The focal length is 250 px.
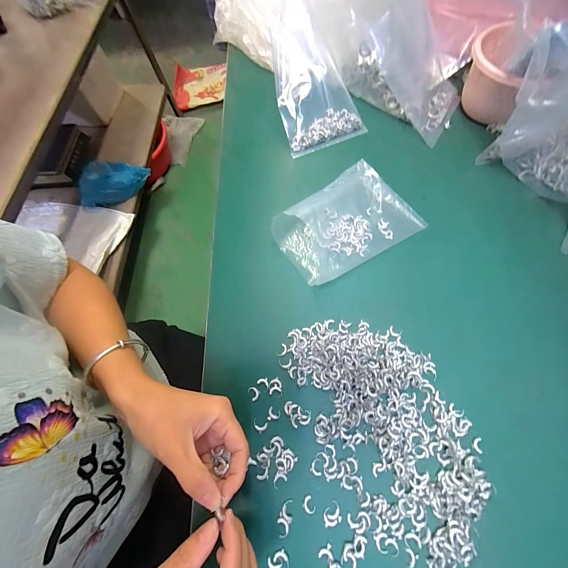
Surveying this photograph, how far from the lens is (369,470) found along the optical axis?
10.23 inches

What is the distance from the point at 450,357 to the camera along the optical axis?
0.361 meters

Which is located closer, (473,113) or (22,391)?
(22,391)

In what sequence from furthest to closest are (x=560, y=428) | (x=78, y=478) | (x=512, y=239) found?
1. (x=512, y=239)
2. (x=560, y=428)
3. (x=78, y=478)

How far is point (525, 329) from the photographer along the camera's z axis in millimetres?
333

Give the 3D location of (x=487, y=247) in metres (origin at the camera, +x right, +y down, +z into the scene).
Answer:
(0.301, -0.054, 0.369)

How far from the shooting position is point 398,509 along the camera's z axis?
0.246m

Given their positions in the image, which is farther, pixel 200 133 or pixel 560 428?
pixel 200 133

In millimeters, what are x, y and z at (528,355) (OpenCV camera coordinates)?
(320, 93, 326)

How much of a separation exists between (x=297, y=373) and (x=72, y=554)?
221mm

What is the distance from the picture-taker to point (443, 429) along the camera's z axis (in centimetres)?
26.7

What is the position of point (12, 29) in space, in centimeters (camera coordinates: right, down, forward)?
(-101.2, -95.0, 93.2)

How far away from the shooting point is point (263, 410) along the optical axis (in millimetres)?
283

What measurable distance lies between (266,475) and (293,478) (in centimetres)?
2.8

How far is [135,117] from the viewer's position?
1.228 m

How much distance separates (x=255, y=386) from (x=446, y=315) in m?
0.297

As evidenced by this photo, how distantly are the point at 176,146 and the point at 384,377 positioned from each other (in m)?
1.661

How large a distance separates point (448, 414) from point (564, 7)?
49.0 cm

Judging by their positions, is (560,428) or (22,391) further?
(560,428)

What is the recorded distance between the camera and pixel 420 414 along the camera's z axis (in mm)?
276

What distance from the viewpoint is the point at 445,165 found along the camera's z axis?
413mm

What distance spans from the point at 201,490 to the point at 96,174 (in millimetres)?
1193

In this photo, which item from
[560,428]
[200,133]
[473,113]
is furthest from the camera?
[200,133]
